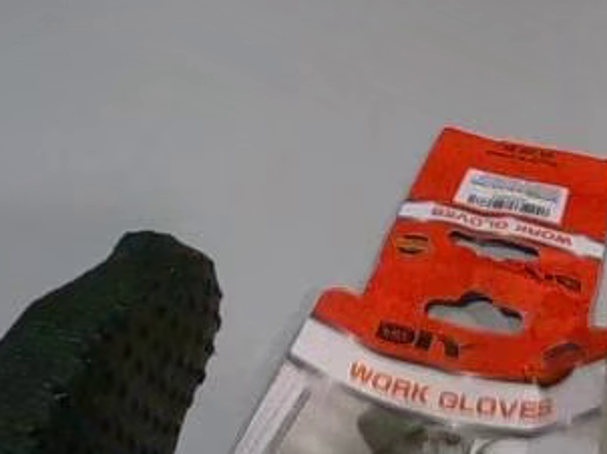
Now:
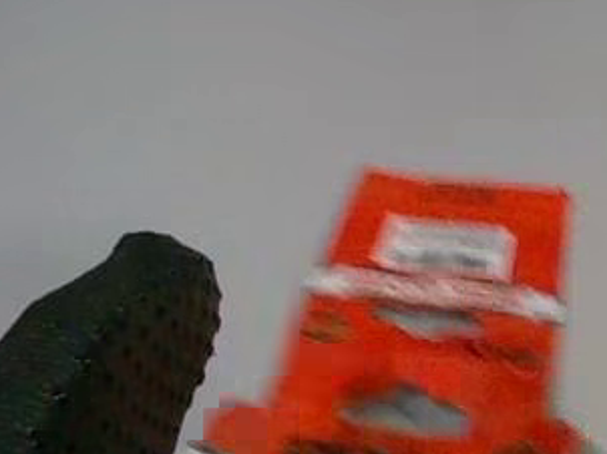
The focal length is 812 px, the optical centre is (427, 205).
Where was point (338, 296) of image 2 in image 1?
[424, 224]
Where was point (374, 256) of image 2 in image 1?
[453, 196]
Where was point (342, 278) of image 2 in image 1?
[427, 211]
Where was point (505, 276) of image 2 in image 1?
[559, 221]
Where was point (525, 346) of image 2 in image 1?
[572, 274]
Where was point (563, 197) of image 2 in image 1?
out of view
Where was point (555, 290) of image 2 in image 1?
[600, 235]
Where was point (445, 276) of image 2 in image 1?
[510, 216]
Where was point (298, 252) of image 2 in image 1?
[388, 186]
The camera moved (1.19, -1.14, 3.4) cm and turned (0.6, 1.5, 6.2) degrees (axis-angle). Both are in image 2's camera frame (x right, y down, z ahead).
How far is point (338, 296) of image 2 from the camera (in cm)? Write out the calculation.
In image 1: (424, 224)
Lens distortion: small
Without the rotation = (424, 224) rotated by (-0.6, -1.5, -6.2) degrees = (405, 234)
Shift in x = 405 - 338 = 67 px
Pixels from centre = 405 - 427 = -22 px
Depth = (focal length * move right - pixels from centre * move ahead) / shift = (812 * 1.19 - (-22) * 3.4) / 67 = (966.28 - (-74.8)) / 67 = 1041.08 / 67 = 15.5 cm
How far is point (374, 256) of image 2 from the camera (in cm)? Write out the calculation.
In image 1: (453, 196)
Lens distortion: small
Without the rotation = (453, 196) rotated by (-0.6, -1.5, -6.2) degrees = (431, 203)
Shift in x = 431 - 374 = 57 px
Pixels from centre = 431 - 427 = 4 px
Depth = (focal length * move right - pixels from centre * move ahead) / shift = (812 * 1.19 - 4 * 3.4) / 57 = (966.28 - 13.6) / 57 = 952.68 / 57 = 16.7 cm
